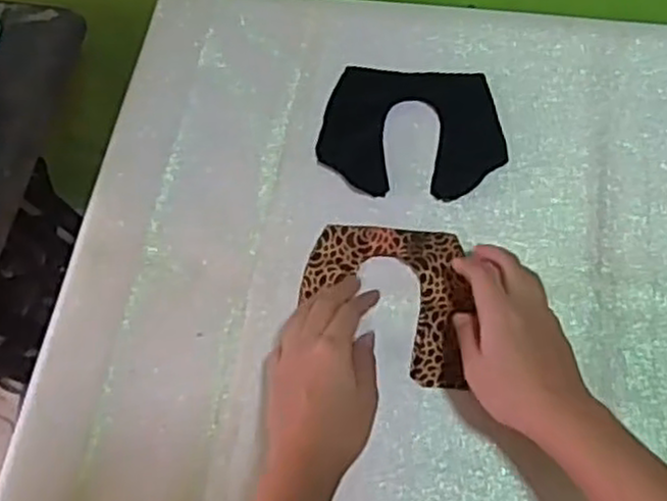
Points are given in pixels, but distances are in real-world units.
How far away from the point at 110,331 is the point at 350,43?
1.049 ft

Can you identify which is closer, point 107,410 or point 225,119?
point 107,410

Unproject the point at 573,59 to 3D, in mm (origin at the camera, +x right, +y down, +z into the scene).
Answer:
(222, -176, 639)

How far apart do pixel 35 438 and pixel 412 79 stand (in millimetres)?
411

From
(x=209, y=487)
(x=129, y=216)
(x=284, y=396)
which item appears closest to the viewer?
(x=284, y=396)

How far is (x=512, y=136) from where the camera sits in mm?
623

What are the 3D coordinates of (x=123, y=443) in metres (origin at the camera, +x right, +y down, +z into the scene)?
(-0.149, 0.135, 0.588)

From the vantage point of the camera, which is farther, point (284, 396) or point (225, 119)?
point (225, 119)

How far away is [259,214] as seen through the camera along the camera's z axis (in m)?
0.637

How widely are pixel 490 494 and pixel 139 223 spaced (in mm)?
347

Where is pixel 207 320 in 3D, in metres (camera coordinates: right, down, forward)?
(-0.096, 0.051, 0.612)

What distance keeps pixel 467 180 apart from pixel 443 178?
0.82 inches

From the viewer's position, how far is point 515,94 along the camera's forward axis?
0.635m

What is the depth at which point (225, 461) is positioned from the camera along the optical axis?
1.918ft

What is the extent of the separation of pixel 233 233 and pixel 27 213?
0.515 meters

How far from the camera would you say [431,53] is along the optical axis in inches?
26.04

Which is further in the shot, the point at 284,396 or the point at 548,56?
the point at 548,56

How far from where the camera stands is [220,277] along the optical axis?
2.042 ft

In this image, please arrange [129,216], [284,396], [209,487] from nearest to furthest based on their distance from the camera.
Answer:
[284,396], [209,487], [129,216]

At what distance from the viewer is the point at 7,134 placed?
683mm

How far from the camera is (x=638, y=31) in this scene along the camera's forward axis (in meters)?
0.646

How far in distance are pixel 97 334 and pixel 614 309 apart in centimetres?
40.4

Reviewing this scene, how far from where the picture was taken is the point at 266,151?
652mm
